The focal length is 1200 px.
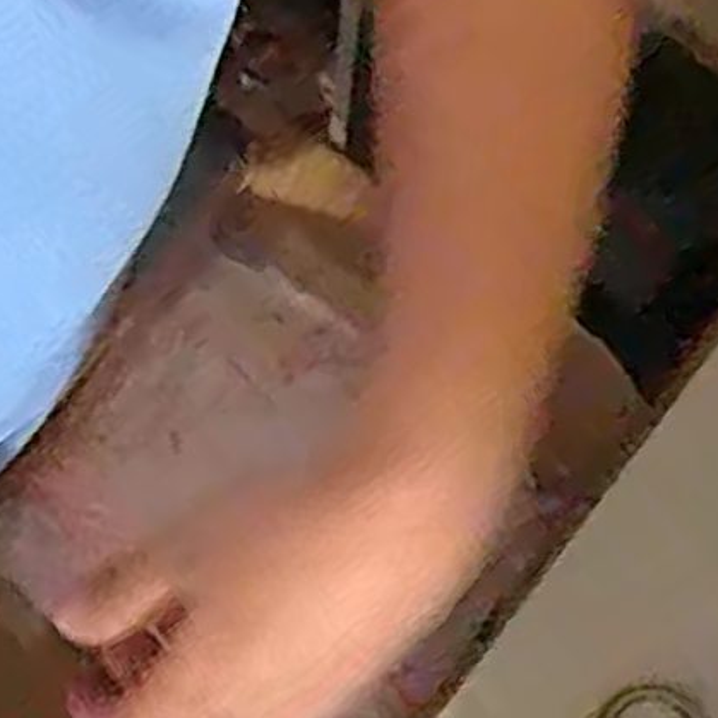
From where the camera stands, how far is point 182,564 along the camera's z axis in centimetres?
30.9

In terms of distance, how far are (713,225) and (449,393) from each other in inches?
10.42

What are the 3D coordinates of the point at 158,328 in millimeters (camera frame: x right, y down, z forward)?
(-89, -14, 529)

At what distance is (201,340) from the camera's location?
1.739 ft

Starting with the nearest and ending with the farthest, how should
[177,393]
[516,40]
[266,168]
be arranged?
[516,40], [266,168], [177,393]

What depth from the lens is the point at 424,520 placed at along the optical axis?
0.982 ft

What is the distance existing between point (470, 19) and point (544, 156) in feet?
0.16

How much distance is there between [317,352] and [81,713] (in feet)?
0.70

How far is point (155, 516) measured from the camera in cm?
51.1

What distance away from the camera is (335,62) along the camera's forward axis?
436mm

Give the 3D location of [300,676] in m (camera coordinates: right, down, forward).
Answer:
(-0.015, 0.082, 0.309)

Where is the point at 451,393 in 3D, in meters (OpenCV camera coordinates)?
(0.023, 0.009, 0.303)

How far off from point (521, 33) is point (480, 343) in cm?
9.6

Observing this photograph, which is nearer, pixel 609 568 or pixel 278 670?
pixel 278 670

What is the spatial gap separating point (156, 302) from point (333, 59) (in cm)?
15.0

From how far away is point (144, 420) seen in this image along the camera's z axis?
0.52 m

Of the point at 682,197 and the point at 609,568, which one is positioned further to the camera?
the point at 682,197

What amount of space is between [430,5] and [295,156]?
0.380ft

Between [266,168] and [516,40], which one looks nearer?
[516,40]

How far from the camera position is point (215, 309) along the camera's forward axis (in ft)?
1.74

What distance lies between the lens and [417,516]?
300 millimetres

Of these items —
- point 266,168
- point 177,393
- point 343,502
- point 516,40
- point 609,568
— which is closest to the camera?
point 343,502

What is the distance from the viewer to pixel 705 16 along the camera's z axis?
1.710ft
